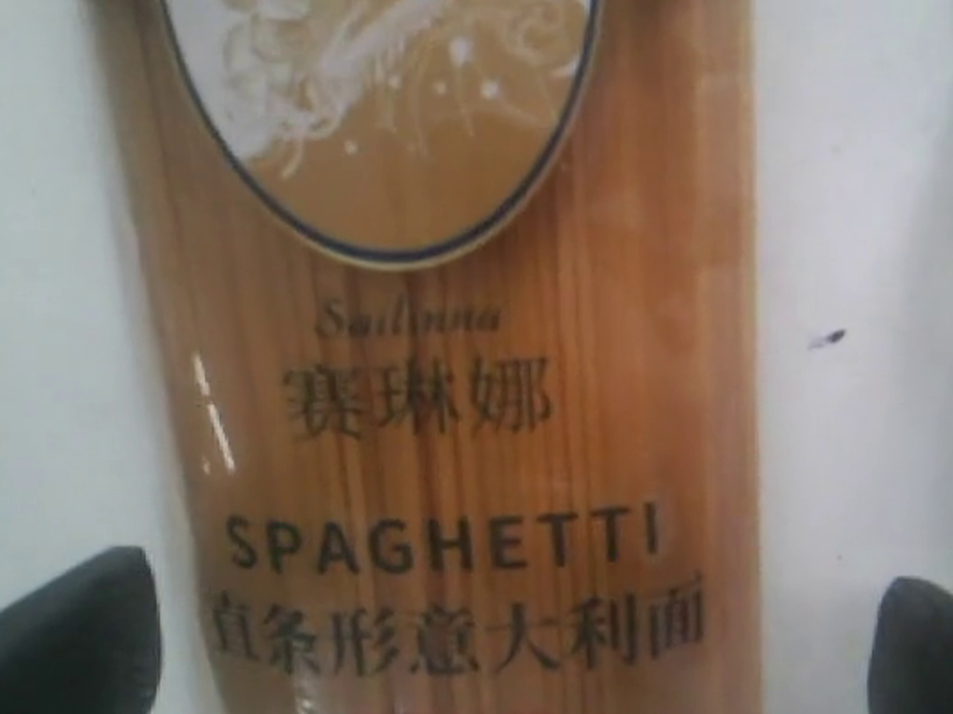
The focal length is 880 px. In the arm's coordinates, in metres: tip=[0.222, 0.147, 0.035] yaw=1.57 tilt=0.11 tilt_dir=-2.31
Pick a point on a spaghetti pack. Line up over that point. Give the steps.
Spaghetti pack: at (475, 448)
Where the gripper would land: (521, 628)
Offset right in the picture: about -0.006 m
Offset up in the picture: about 0.026 m
Picture right, in the arm's axes = (cos(yaw), sin(yaw)) = (cos(1.57), sin(1.57)) = (0.001, 1.000)
Picture up, in the arm's axes = (-sin(yaw), cos(yaw)) = (-1.000, 0.001)
Move = offset right * picture right + offset up * picture up = -0.006 * (0.001, 1.000) + 0.026 * (-1.000, 0.001) = (-0.026, -0.006) m
Target = tip + move = (0.222, 0.147) + (-0.026, -0.006) = (0.196, 0.141) m
Distance to move = sqrt((-0.026)^2 + (-0.006)^2) = 0.027 m
Already lined up (within 0.02 m)? 0.027 >= 0.02, so no
